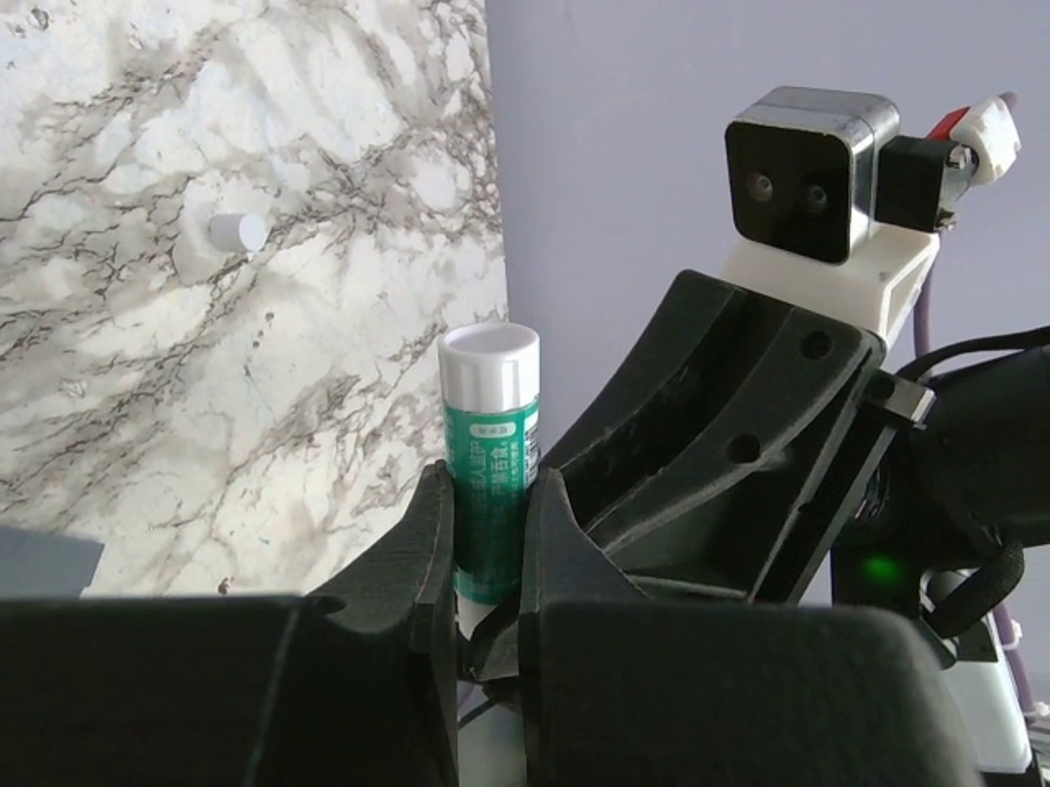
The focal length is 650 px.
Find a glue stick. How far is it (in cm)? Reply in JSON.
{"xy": [489, 359], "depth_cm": 11.6}
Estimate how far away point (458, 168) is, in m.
0.60
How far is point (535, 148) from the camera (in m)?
0.69
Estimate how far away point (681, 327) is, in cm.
18.8
